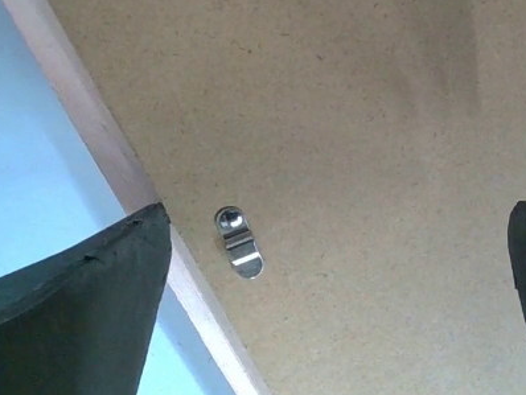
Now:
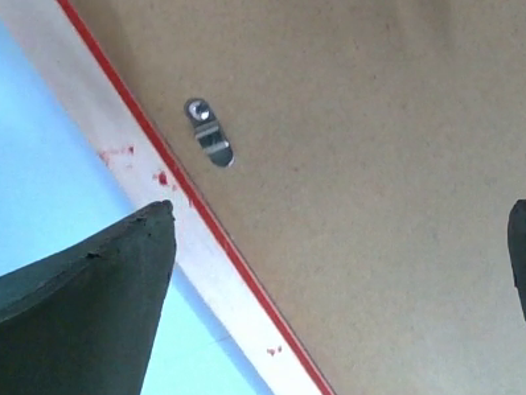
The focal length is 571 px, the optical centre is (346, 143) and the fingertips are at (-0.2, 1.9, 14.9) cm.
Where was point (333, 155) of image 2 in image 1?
[364, 260]
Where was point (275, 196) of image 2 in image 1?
[300, 304]
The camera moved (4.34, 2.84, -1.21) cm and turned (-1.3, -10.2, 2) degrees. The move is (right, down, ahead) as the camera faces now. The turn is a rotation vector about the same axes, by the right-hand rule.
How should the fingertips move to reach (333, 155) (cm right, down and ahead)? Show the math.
Same point in image 1: (364, 260)
Lens distortion: small
Without the rotation = (364, 260) rotated by (1.3, 10.2, -2) degrees = (471, 246)
Disparity in x = 471 - 333 = 138 px
Pixels from centre = 471 - 346 = 125 px
Depth = (focal length * move right - pixels from centre * move ahead) / disparity = (571 * 4.34 - 125 * (-1.21)) / 138 = (2478.14 - (-151.25)) / 138 = 2629.39 / 138 = 19.1 cm
Right of the camera = (x - centre x) * depth / focal length = (333 - 346) * 19.1 / 571 = -0.4 cm
Down from the camera = (y - centre y) * depth / focal length = (155 - 143) * 19.1 / 571 = 0.4 cm
Offset = (right, down, depth) - fingertips = (-0.4, 0.4, 19.1) - (-0.2, 1.9, 14.9) = (-0.2, -1.5, 4.2) cm
Between the fingers? no
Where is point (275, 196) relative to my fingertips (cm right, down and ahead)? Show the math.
Same point in image 1: (300, 304)
Lens distortion: small
Without the rotation = (300, 304) rotated by (1.3, 10.2, -2) degrees = (407, 290)
Disparity in x = 407 - 275 = 132 px
Pixels from centre = 407 - 346 = 61 px
Depth = (focal length * move right - pixels from centre * move ahead) / disparity = (571 * 4.34 - 61 * (-1.21)) / 132 = (2478.14 - (-73.81)) / 132 = 2551.95 / 132 = 19.3 cm
Right of the camera = (x - centre x) * depth / focal length = (275 - 346) * 19.3 / 571 = -2.4 cm
Down from the camera = (y - centre y) * depth / focal length = (196 - 143) * 19.3 / 571 = 1.8 cm
Offset = (right, down, depth) - fingertips = (-2.4, 1.8, 19.3) - (-0.2, 1.9, 14.9) = (-2.2, -0.1, 4.4) cm
Between the fingers? no
